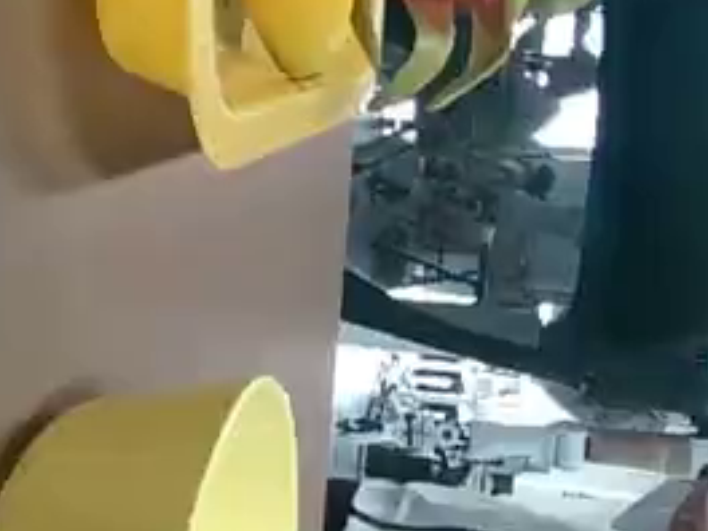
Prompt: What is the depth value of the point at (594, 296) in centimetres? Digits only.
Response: 112.6

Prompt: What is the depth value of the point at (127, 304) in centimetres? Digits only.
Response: 27.3

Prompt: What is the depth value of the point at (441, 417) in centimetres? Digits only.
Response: 243.6

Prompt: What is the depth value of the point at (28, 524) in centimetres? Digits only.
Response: 19.1

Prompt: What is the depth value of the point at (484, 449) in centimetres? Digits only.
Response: 227.6

